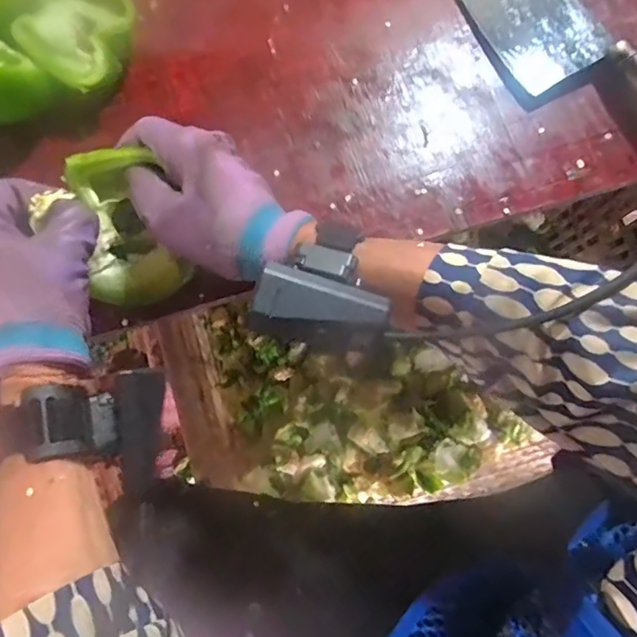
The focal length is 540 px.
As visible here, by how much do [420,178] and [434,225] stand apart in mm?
36

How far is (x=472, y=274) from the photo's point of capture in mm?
278

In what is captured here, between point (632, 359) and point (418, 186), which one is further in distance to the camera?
point (418, 186)

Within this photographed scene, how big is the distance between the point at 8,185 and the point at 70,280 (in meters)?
0.063

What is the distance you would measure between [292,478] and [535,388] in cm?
38.1

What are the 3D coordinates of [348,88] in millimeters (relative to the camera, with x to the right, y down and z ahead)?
(22, -174, 406)

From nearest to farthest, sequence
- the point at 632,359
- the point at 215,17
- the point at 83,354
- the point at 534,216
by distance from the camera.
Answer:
the point at 632,359
the point at 83,354
the point at 534,216
the point at 215,17

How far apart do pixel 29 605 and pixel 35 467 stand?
58 millimetres

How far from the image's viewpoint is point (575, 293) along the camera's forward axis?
26.7 cm

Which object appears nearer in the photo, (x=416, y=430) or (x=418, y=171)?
(x=418, y=171)

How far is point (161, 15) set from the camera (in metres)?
0.428

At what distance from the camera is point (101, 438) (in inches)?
11.21

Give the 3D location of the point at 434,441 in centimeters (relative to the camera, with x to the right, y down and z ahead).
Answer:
(12.2, 13.0, 57.7)

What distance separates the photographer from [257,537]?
389 millimetres

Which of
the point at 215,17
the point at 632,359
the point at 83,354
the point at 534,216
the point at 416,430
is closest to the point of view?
the point at 632,359

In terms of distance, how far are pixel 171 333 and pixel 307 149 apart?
296 millimetres

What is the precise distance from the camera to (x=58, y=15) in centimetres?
38.3

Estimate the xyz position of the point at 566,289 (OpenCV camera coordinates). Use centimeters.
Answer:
(12.1, -1.4, 26.6)

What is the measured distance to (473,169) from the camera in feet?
1.274

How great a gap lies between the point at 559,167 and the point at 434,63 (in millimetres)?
122

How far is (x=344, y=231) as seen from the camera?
1.234 feet

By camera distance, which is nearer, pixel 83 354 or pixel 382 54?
pixel 83 354

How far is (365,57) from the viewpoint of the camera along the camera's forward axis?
1.360 ft
